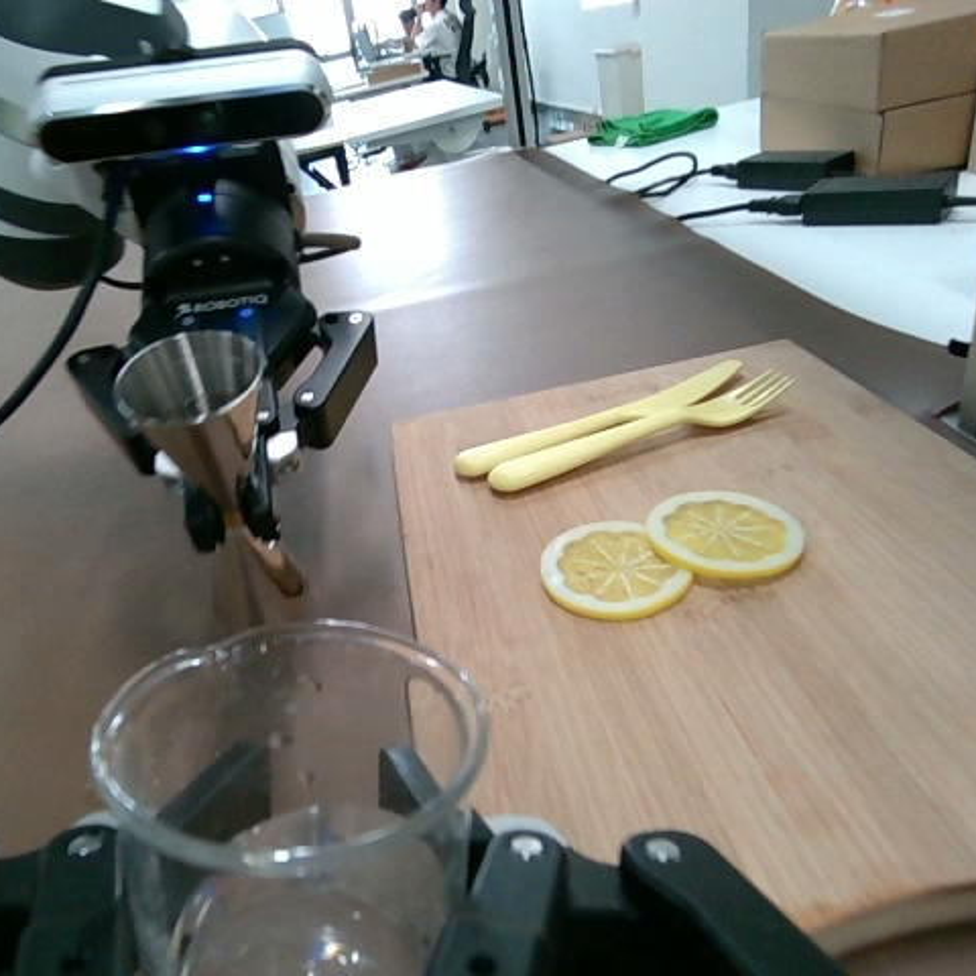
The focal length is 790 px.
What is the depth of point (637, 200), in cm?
88.3
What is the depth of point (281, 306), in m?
0.30
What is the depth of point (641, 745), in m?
0.24
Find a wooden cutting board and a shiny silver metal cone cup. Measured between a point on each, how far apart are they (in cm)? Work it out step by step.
Wooden cutting board: at (822, 720), depth ~ 23.1 cm
Shiny silver metal cone cup: at (190, 387), depth ~ 24.1 cm
Gap across the image ~ 21.4 cm
Depth gap = 24.1 - 23.1 = 1.0 cm
Total distance = sqrt(gap across the image**2 + depth gap**2) = sqrt(21.4**2 + 1.0**2) = 21.4 cm
